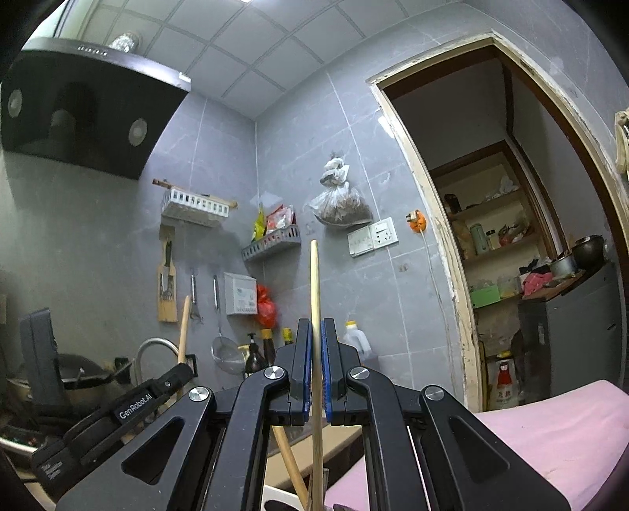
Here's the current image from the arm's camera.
- Length of the straight line joining pixel (506,303) and the doorway located at (511,235) (inches)? Return JSON.
- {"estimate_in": 20.9}
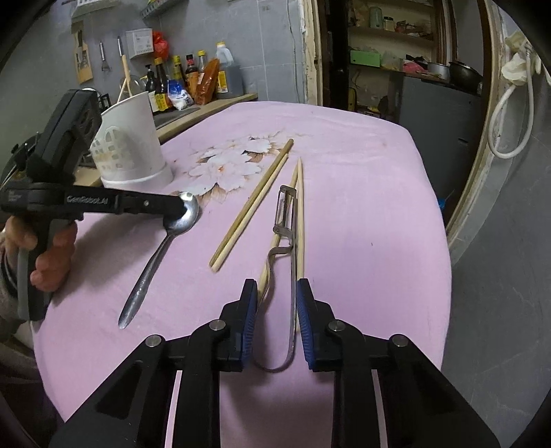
- Length of the straight line joining the spoon located at (187,216) and pixel (432,177) (inches)? Return JSON.
- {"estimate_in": 49.0}
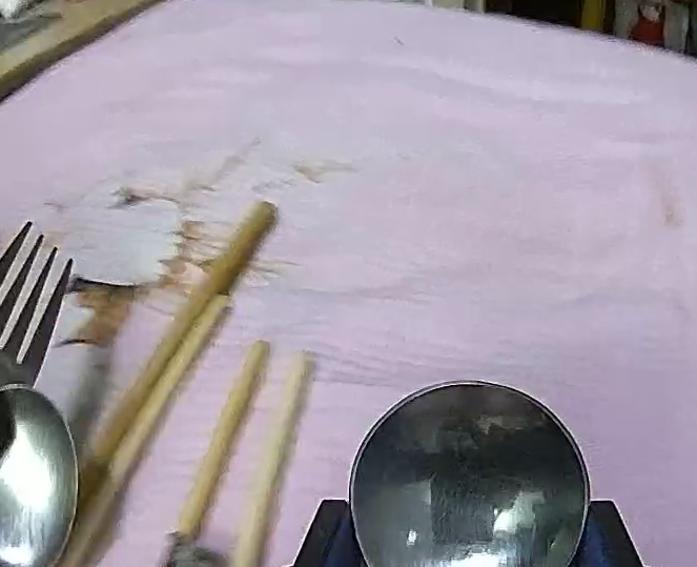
- Length of the straight line joining the cloth located at (517,194) and the fork located at (8,309) (inches)? Return JSON.
- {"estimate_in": 6.8}
